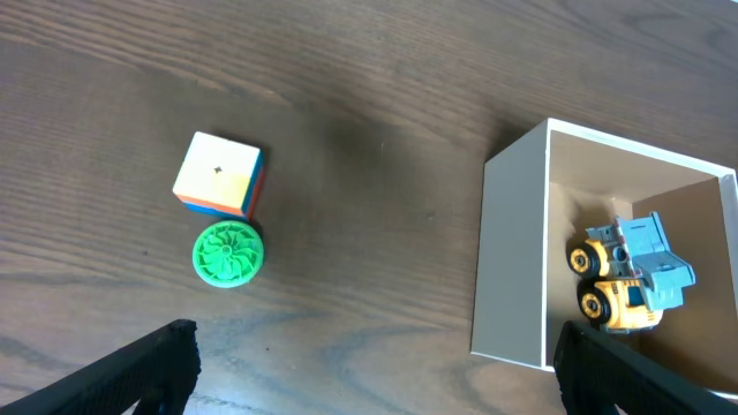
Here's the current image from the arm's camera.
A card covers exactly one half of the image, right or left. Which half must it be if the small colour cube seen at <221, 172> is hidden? left
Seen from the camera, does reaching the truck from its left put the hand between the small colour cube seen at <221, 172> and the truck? yes
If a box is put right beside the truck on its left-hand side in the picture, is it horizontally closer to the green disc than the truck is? yes
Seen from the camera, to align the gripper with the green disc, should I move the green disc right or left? right
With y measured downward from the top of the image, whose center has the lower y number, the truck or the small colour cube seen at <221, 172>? the small colour cube
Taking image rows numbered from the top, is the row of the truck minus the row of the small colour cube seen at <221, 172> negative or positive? positive
